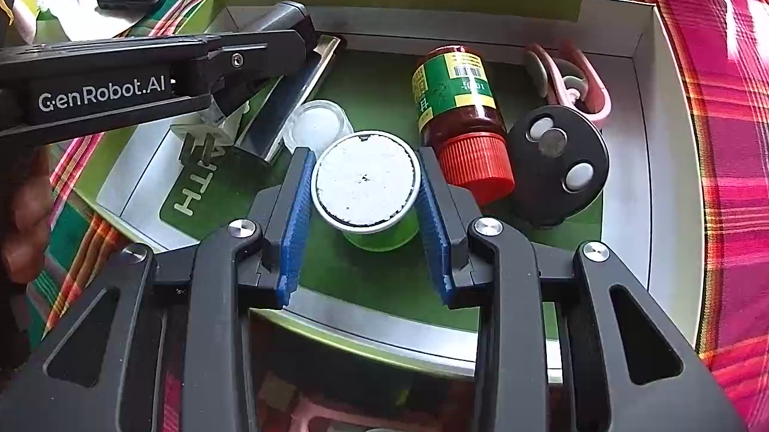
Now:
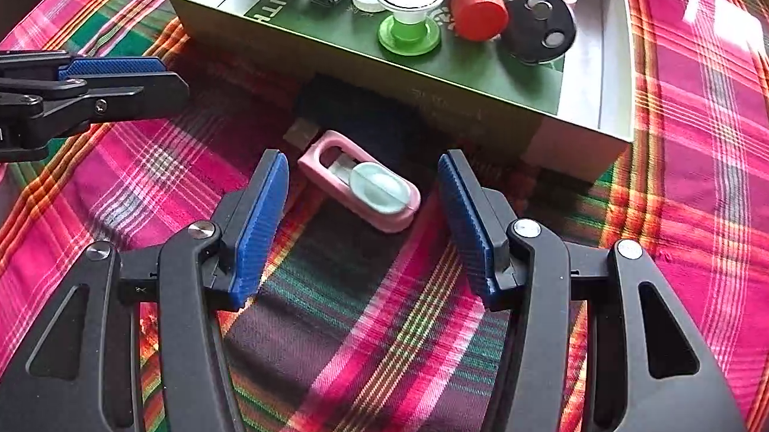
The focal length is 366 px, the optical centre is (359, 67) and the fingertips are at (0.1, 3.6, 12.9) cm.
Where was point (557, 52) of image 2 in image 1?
[587, 197]
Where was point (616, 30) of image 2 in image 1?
[666, 125]
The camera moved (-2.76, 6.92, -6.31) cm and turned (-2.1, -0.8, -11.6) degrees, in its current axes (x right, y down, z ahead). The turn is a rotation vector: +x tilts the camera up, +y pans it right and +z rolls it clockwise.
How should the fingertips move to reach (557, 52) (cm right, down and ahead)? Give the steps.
In image 1: (587, 197)
Lens distortion: too large to triangulate
Depth ≈ 15.8 cm
Right of the camera ≈ 9.6 cm
Down from the camera ≈ -0.7 cm
From the fingertips = (right, down, depth) − fingertips = (9.6, -0.7, 15.8) − (0.1, 3.6, 12.9) = (9.5, -4.3, 2.9) cm
Between the fingers? no
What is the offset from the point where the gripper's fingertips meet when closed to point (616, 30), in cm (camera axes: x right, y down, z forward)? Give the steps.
In image 1: (666, 125)
Lens distortion: too large to triangulate
Depth ≈ 15.9 cm
Right of the camera ≈ 13.7 cm
Down from the camera ≈ -2.0 cm
From the fingertips = (right, down, depth) − fingertips = (13.7, -2.0, 15.9) − (0.1, 3.6, 12.9) = (13.6, -5.6, 3.0) cm
Between the fingers? no
